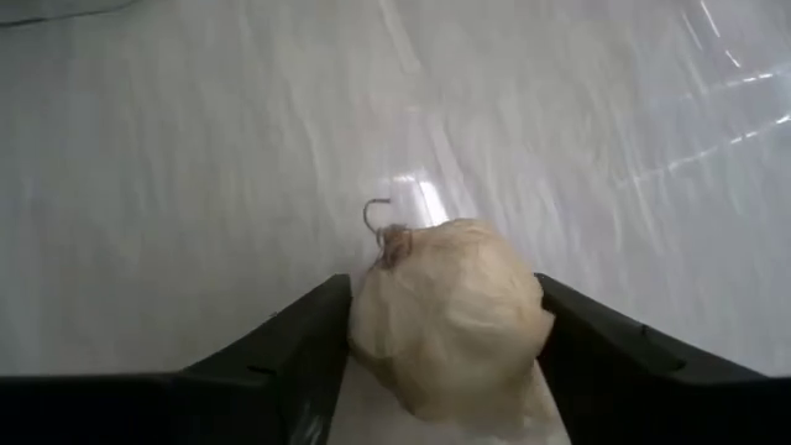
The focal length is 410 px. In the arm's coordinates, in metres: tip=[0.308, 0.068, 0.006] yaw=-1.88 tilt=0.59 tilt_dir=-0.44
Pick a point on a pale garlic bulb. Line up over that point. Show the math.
Pale garlic bulb: at (448, 313)
Going straight down, the gripper lands at: (437, 293)
Gap right in the image ≈ -0.003 m
Gap up in the image ≈ -0.005 m
Image right, in the arm's axes = (cos(yaw), sin(yaw)) = (cos(-1.88), sin(-1.88)) = (-0.304, -0.953)
Image up, in the arm's axes = (-sin(yaw), cos(yaw)) = (0.953, -0.304)
Move = gap right × image right + gap up × image up = -0.003 × (-0.304, -0.953) + (-0.005) × (0.953, -0.304) = (-0.004, 0.004) m
Goal = tip + move = (0.308, 0.068) + (-0.004, 0.004) = (0.304, 0.072) m
Length of the move = √((-0.004)² + 0.004²) = 0.006 m
Lined up before moving (within 0.02 m)? 0.006 < 0.02, so yes
